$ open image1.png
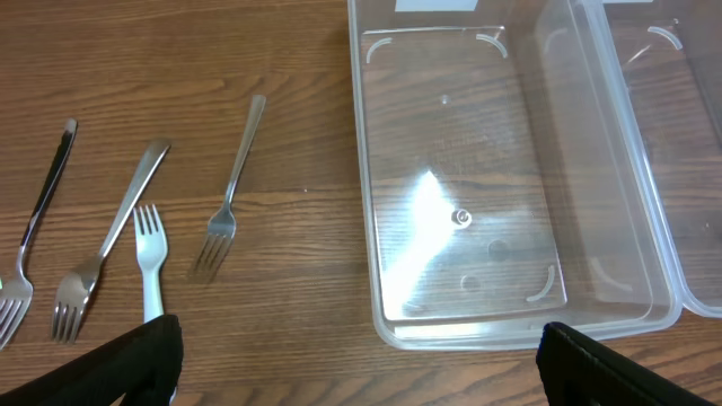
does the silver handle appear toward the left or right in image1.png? Left
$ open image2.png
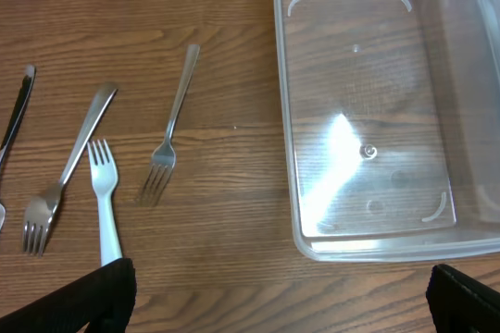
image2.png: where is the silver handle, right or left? Left
